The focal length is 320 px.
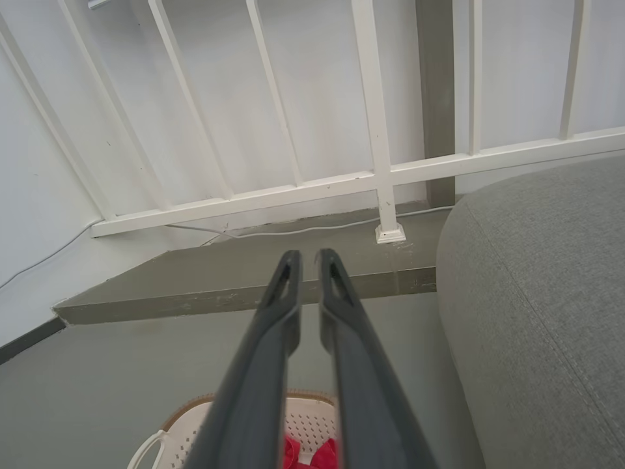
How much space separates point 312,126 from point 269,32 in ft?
0.866

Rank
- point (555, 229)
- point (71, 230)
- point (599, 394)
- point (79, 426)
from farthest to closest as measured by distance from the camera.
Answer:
point (71, 230), point (79, 426), point (555, 229), point (599, 394)

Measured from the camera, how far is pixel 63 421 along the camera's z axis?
63.1cm

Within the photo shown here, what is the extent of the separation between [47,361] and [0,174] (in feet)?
1.627

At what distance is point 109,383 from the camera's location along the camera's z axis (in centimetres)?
69.2

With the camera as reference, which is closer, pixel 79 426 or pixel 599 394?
pixel 599 394

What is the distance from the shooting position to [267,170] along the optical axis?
1007 millimetres

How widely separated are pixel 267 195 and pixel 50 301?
0.717 meters

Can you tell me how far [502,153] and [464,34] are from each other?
31.2 centimetres

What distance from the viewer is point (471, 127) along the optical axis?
684 millimetres

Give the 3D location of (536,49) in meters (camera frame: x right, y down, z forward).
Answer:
(0.532, -0.440, 0.759)

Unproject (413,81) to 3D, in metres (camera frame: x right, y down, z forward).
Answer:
(0.270, -0.407, 0.857)

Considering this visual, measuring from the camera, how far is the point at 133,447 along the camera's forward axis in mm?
554

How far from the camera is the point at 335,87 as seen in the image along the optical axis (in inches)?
34.40

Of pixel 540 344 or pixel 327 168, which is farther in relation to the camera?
pixel 327 168

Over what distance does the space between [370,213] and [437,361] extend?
1.557ft

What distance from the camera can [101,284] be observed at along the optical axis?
94.1cm

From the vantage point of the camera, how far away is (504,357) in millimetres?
277

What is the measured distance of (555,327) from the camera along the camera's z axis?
244mm

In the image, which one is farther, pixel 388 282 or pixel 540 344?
pixel 388 282

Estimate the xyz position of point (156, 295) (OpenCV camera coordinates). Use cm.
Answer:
(-41.6, 16.4, 83.0)

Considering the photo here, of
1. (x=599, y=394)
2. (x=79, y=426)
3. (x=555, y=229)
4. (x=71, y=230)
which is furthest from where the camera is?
(x=71, y=230)

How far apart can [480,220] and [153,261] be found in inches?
37.32
